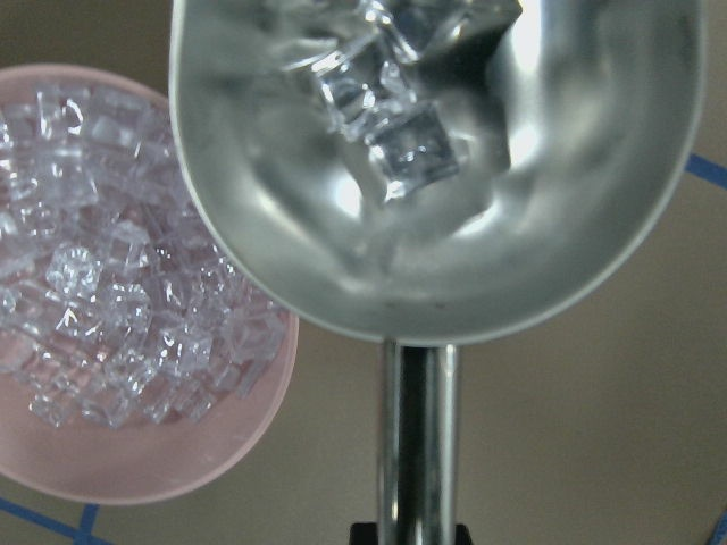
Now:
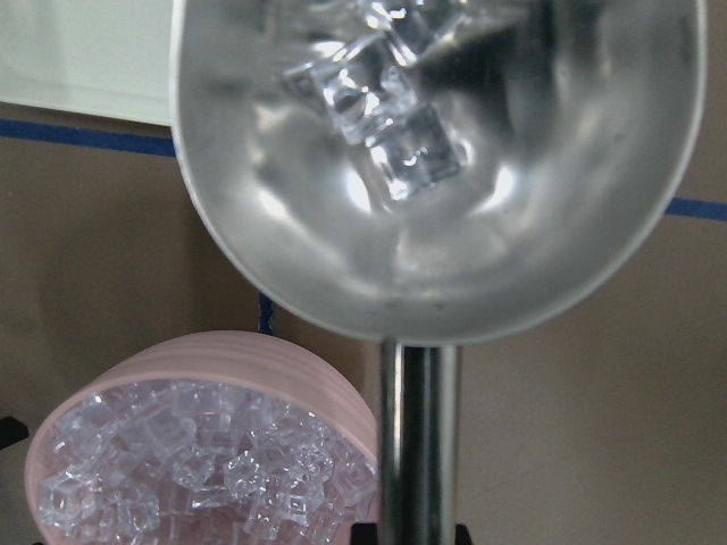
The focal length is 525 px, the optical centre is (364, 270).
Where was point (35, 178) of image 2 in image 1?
out of view
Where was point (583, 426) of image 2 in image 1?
[502, 373]
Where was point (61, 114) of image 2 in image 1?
out of view
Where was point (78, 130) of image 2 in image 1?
out of view
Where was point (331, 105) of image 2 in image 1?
moved
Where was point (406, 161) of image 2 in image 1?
moved
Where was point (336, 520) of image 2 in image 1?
[214, 390]
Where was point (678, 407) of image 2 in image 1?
[601, 373]
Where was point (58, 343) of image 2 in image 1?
out of view
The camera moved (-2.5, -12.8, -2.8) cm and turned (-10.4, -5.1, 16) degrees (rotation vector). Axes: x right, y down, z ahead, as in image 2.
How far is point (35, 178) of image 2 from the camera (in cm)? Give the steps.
In image 1: out of view, so can't triangulate
Depth ~ 29.6 cm
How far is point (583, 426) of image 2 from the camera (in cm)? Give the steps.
In image 1: (502, 373)
Lens distortion: small
With the camera's turn undone = (502, 373) rotated by (10.4, 5.1, -16) degrees = (561, 230)
Disparity in y = 230 - 426 = -196 px
Pixels from centre = 230 - 270 = -40 px
Depth = (focal length * move down - pixels from centre * move ahead) / disparity = (525 * (-12.8) - (-40) * (-2.8)) / (-196) = (-6720 - 112) / (-196) = -6832 / (-196) = 34.9 cm
